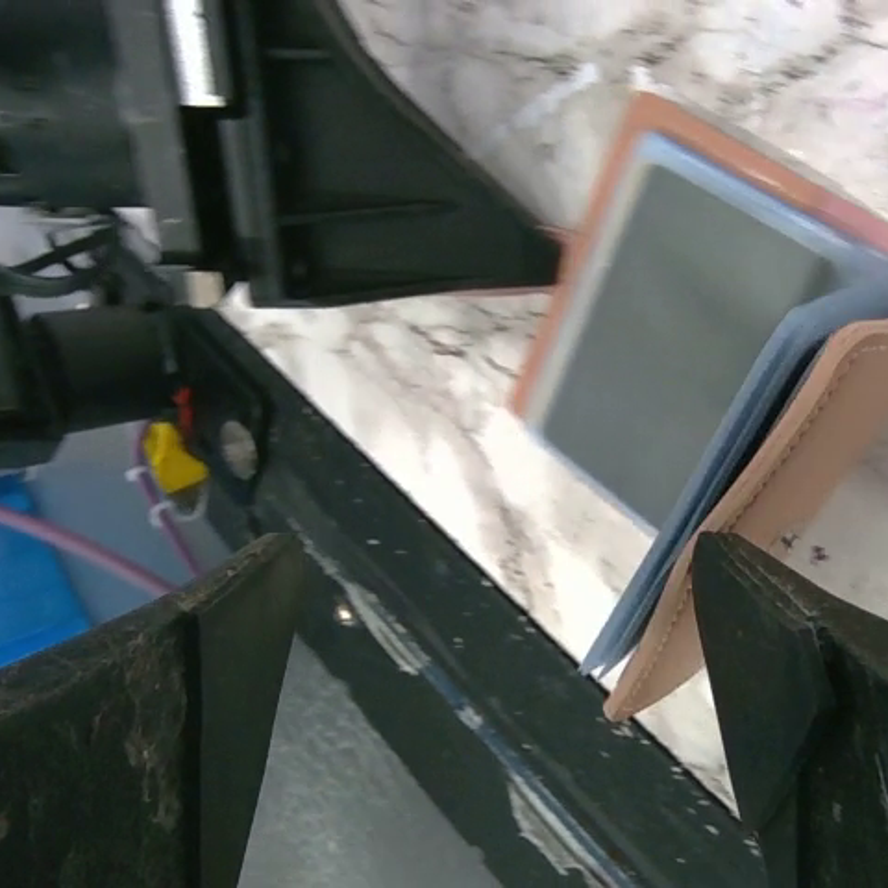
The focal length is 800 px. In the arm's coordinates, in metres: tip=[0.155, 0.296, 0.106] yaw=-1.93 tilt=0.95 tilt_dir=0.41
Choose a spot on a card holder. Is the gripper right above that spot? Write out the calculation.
Card holder: pixel (864, 370)
Going straight down, the gripper lands at: (750, 454)
Error right in the image ≈ 0.045 m
Error up in the image ≈ 0.033 m
Image right, in the arm's axes = (cos(yaw), sin(yaw)) = (cos(-1.93), sin(-1.93)) = (-0.352, -0.936)
Image up, in the arm's axes = (-sin(yaw), cos(yaw)) = (0.936, -0.352)
Move = error right × image right + error up × image up = 0.045 × (-0.352, -0.936) + 0.033 × (0.936, -0.352) = (0.015, -0.054) m
Target = tip + move = (0.155, 0.296) + (0.015, -0.054) = (0.170, 0.242) m
Distance to move = √(0.015² + (-0.054)²) = 0.056 m
Lined up (within 0.02 m)? 0.056 ≥ 0.02, so no
